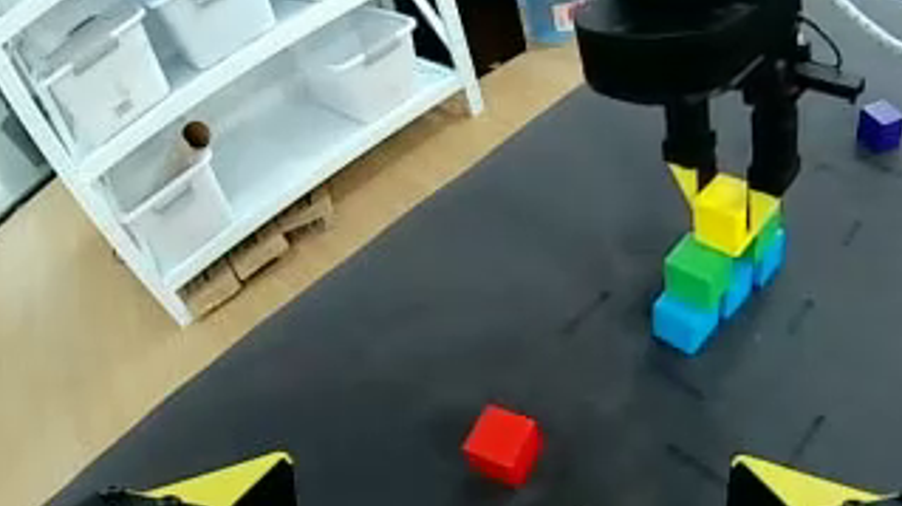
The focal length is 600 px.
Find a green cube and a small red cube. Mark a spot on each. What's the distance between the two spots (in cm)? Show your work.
Green cube: at (697, 275), depth ≈ 31.9 cm
Small red cube: at (501, 445), depth ≈ 30.4 cm
Gap in the image plane ≈ 14.0 cm
Depth gap = 31.9 − 30.4 = 1.5 cm
Distance = √(gap in the image plane² + depth gap²) = √(14.0² + 1.5²) = 14.1 cm
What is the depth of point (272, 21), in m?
1.324
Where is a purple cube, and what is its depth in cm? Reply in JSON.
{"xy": [880, 120], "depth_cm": 41.8}
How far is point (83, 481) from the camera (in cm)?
35.5
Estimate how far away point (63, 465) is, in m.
1.210
